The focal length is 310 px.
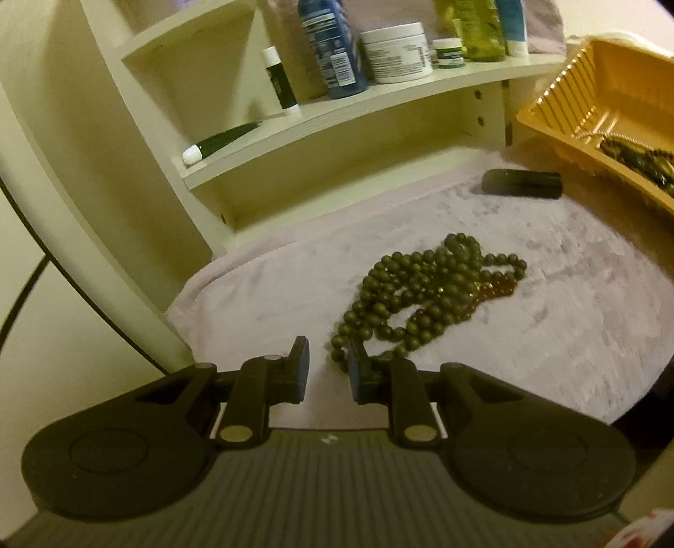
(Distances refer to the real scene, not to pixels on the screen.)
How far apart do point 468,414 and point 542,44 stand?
48.4 centimetres

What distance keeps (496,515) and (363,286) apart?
0.168 m

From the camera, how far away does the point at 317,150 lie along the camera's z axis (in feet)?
1.113

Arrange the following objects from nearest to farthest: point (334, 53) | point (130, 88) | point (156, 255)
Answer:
point (130, 88) < point (334, 53) < point (156, 255)

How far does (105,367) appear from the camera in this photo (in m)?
0.293

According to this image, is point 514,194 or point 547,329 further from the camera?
point 514,194

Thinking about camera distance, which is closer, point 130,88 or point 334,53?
point 130,88

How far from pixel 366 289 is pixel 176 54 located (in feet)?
0.939

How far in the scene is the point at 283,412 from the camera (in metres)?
0.160

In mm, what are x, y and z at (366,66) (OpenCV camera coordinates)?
(33, -196, 262)

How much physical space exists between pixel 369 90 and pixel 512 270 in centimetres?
19.7

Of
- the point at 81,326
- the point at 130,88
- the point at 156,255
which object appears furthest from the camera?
the point at 156,255

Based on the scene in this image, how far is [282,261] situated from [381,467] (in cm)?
21.6

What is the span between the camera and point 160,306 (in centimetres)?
39.7

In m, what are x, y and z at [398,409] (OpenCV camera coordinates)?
(0.016, 0.034, 0.070)

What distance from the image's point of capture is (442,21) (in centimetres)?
26.0

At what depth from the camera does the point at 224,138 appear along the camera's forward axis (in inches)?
10.06

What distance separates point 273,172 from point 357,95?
0.134 metres

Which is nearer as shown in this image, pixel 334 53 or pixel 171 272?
pixel 334 53

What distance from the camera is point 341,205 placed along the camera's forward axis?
1.005 feet

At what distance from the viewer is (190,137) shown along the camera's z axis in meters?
0.284

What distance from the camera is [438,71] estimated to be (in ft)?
0.857

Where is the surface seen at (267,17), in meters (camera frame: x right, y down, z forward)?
(-0.064, -0.245, 0.232)
